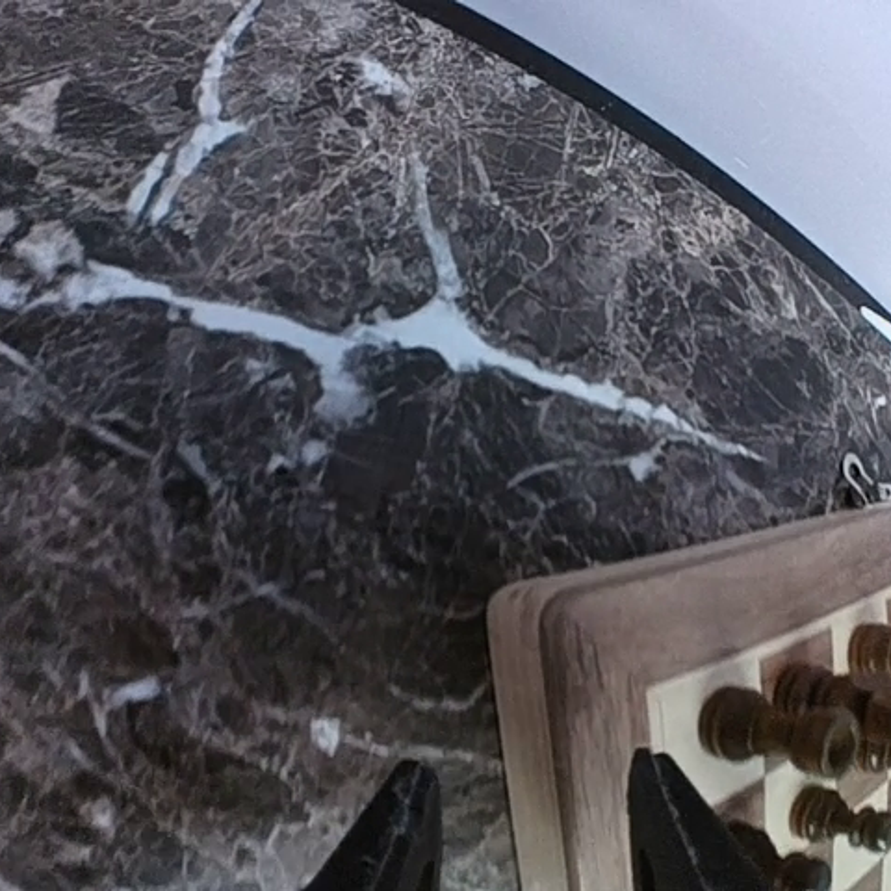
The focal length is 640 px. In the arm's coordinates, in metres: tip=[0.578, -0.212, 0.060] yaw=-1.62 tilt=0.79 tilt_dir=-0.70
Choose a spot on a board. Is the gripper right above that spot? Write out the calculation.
Board: at (607, 654)
Spot straight below the gripper: (448, 737)
Error right in the image ≈ 0.020 m
Error up in the image ≈ 0.019 m
Image right, in the arm's axes = (cos(yaw), sin(yaw)) = (cos(-1.62), sin(-1.62)) = (-0.049, -0.999)
Image up, in the arm's axes = (-sin(yaw), cos(yaw)) = (0.999, -0.049)
Move = error right * image right + error up * image up = 0.020 * (-0.049, -0.999) + 0.019 * (0.999, -0.049) = (0.018, -0.021) m
New position = tip + move = (0.578, -0.212) + (0.018, -0.021) = (0.596, -0.233) m
Distance to move = sqrt(0.018^2 + (-0.021)^2) = 0.028 m
Lined up (within 0.02 m)? 0.028 >= 0.02, so no
